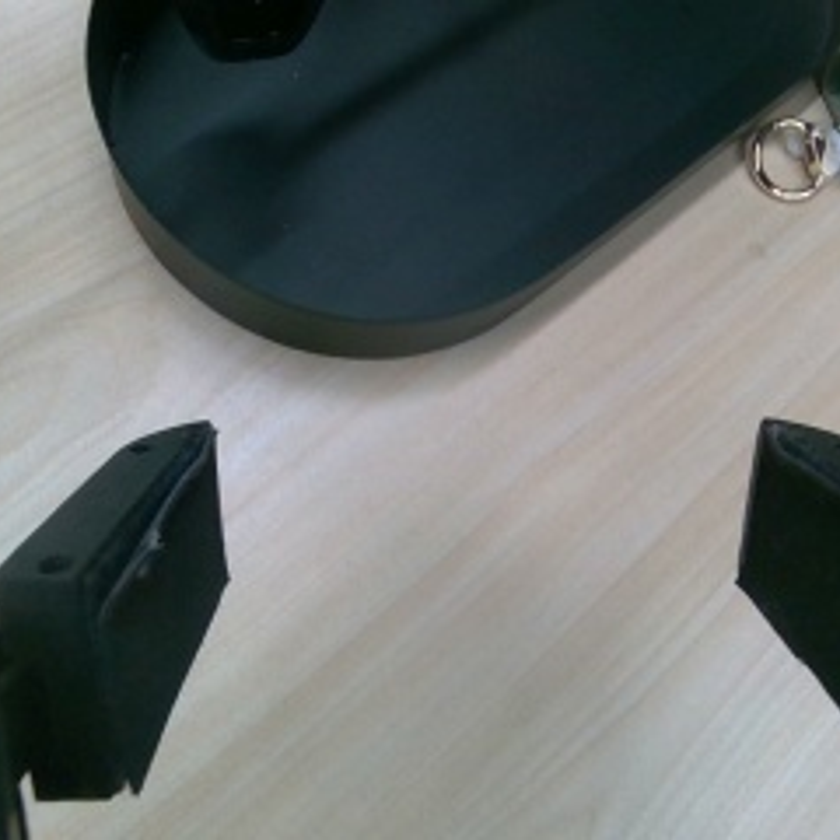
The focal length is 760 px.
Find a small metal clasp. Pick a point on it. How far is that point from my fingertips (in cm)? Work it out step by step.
Where the fingertips would meet: at (474, 470), depth: about 11.4 cm
Small metal clasp: at (789, 127), depth: about 26.5 cm
Forward = object depth - fingertip depth = 26.5 - 11.4 = 15.1 cm
Right of the fingertips: about 12.4 cm
Down from the fingertips: about -11.0 cm
Distance = sqrt(forward^2 + right^2 + down^2) = sqrt(15.1^2 + 12.4^2 + (-11.0)^2) = 22.4 cm
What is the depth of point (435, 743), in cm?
19.7
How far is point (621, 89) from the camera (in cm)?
26.1
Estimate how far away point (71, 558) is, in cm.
6.8
